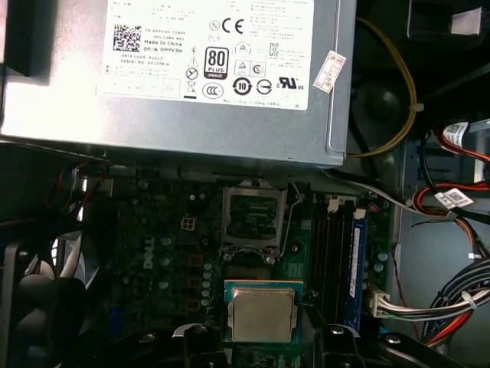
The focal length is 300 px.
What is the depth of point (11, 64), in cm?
10.5
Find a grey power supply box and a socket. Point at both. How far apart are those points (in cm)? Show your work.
Grey power supply box: pixel (176, 77), depth ~ 11.3 cm
Socket: pixel (253, 216), depth ~ 25.1 cm
Gap across the image ~ 7.3 cm
Depth gap = 25.1 - 11.3 = 13.8 cm
Total distance = sqrt(gap across the image**2 + depth gap**2) = sqrt(7.3**2 + 13.8**2) = 15.6 cm
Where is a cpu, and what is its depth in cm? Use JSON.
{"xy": [262, 314], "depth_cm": 14.4}
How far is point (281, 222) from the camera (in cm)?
23.7
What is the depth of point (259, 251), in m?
0.250
